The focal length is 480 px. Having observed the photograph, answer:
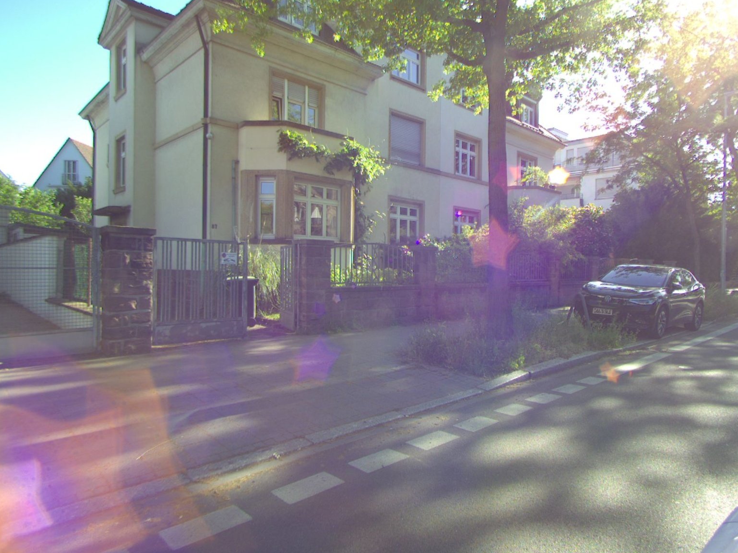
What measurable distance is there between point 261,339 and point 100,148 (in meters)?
17.6

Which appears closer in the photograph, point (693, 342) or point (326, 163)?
point (693, 342)

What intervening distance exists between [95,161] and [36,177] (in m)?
39.8

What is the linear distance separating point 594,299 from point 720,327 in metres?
4.13

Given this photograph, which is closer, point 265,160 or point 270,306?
point 270,306

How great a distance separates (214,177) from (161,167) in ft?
12.6

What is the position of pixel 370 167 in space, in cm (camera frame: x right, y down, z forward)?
(5, -335, 1519)

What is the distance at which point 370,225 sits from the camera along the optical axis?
1707cm

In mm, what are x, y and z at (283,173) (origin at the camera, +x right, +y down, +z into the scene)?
(-2389, -2770, 13268)

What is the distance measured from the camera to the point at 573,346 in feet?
27.1

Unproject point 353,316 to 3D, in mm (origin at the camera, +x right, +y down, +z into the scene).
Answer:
(-319, 801, 9969)

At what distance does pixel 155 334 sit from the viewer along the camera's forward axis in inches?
294

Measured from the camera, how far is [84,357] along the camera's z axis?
6698mm

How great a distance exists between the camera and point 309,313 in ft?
30.5

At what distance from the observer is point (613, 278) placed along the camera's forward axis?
11.8 meters

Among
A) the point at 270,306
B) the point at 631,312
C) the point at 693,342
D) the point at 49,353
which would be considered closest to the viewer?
the point at 49,353

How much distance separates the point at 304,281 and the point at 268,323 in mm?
1971

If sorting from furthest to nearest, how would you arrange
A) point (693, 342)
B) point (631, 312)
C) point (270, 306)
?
point (270, 306) → point (693, 342) → point (631, 312)

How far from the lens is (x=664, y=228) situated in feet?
84.1

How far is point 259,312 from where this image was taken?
1151cm

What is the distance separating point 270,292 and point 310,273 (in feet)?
10.1

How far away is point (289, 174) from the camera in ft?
43.8

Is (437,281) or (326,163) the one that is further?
(326,163)
